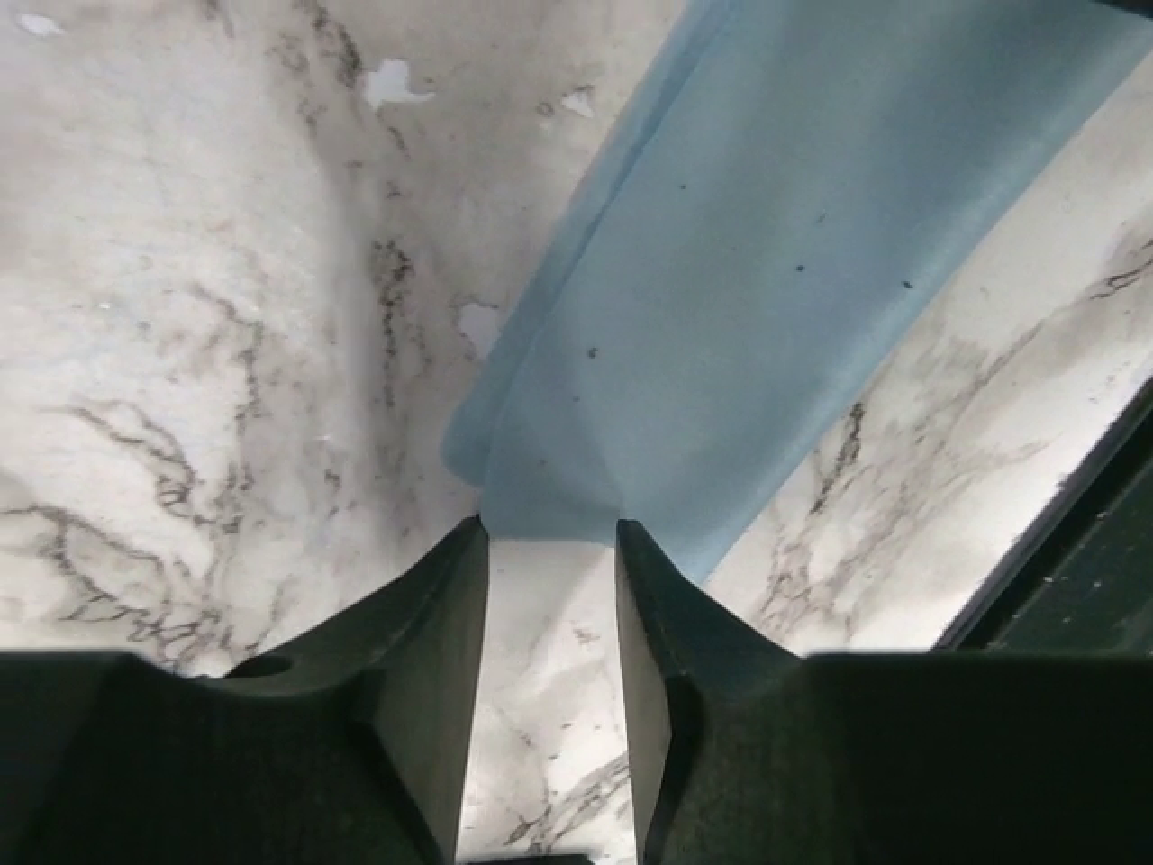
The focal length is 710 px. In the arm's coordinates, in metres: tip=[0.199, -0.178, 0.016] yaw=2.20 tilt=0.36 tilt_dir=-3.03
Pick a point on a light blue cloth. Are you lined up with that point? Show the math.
Light blue cloth: pixel (811, 161)
Where the gripper would land: (547, 517)
Gap right in the picture: about 0.046 m
Gap up in the picture: about 0.072 m
Picture right, in the arm's axes = (cos(yaw), sin(yaw)) = (cos(2.20), sin(2.20)) = (-0.589, 0.808)
Picture up, in the arm's axes = (-sin(yaw), cos(yaw)) = (-0.808, -0.589)
Move = gap right * picture right + gap up * picture up = 0.046 * (-0.589, 0.808) + 0.072 * (-0.808, -0.589) = (-0.085, -0.005) m
Goal = tip + move = (0.199, -0.178) + (-0.085, -0.005) = (0.114, -0.183) m
Distance to move = sqrt((-0.085)^2 + (-0.005)^2) = 0.085 m
Lined up (within 0.02 m)? 0.085 >= 0.02, so no
